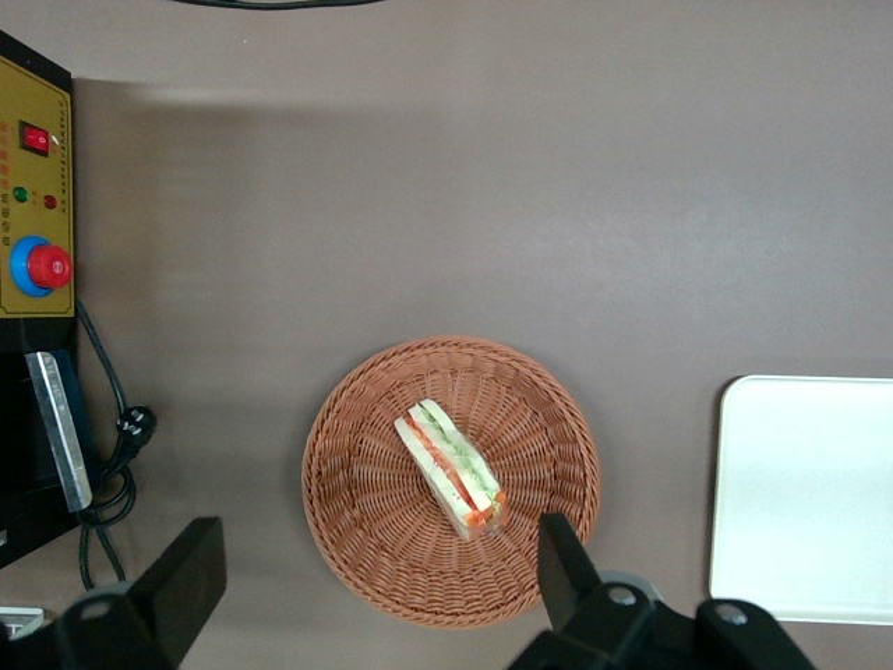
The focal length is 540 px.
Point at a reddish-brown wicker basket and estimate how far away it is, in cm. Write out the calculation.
Pixel: (383, 533)
Opposite edges: (359, 593), (537, 365)
Apparent size = sqrt((537 - 359)^2 + (593 - 365)^2) = 289 px
True size: about 29.0 cm
Distance from the camera = focal length * true size / apparent size = 540 * 29.0 / 289 = 54.2 cm
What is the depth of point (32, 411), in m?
0.520
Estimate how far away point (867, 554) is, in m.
0.577
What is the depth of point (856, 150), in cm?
55.2
